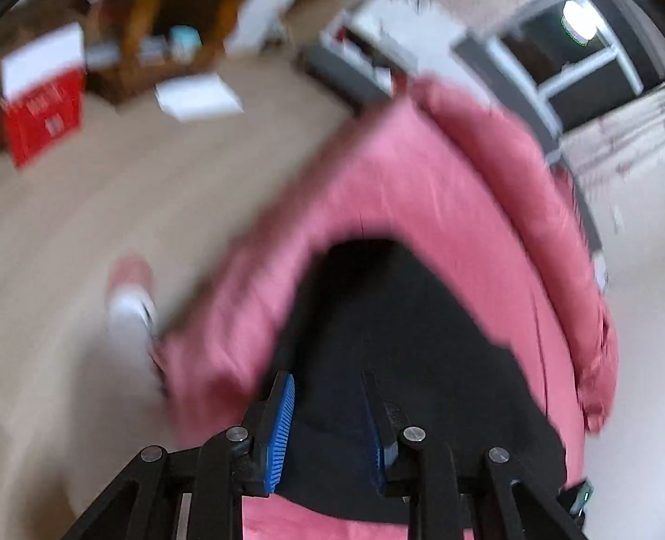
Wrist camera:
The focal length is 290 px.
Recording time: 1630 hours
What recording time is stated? 1630 hours
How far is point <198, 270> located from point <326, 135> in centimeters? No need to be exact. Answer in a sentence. My estimate is 92 cm.
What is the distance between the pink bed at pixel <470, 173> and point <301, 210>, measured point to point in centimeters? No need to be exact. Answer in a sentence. They're about 57 cm apart.
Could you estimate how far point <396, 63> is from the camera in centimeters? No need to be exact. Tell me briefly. 133 cm or so.
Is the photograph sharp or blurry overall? Blurry overall
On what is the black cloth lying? The black cloth is lying on the pink bedding.
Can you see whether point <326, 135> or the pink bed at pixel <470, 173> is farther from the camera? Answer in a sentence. Point <326, 135>, it's more distant.
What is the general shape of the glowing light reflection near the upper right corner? The light reflection is roughly round.
